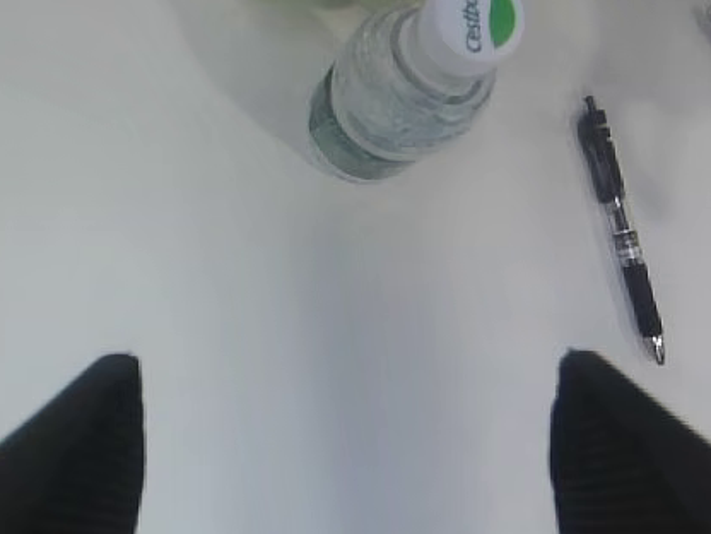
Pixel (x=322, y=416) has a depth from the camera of 42.3 cm.
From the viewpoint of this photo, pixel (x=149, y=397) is 40.5 cm away.
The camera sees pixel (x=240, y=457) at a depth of 41.3 cm.
